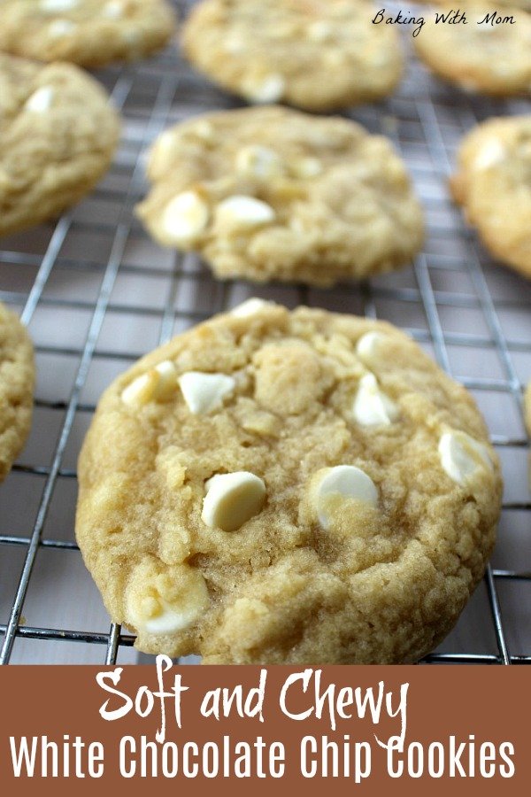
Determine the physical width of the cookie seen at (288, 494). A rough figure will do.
Roughly 7 cm.
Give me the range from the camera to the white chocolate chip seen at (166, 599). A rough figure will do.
16 cm, roughly.
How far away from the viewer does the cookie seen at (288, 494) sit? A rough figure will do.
Roughly 17 cm from the viewpoint.
